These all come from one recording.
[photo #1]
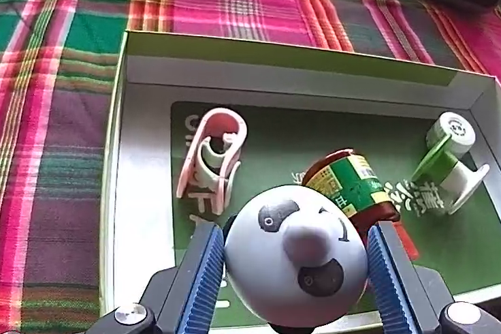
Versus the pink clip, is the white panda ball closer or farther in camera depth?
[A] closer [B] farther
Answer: A
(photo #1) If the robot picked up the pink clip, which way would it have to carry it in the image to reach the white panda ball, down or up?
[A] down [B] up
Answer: A
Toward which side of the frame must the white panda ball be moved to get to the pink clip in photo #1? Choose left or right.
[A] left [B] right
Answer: A
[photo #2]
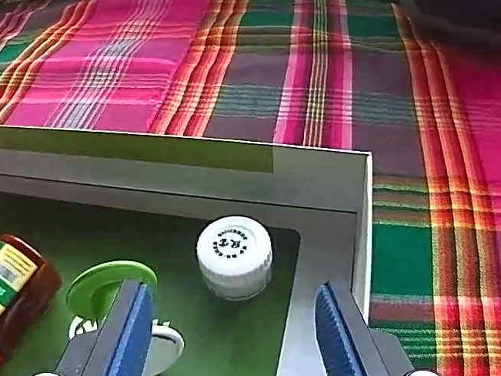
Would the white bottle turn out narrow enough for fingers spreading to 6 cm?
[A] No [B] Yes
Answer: B
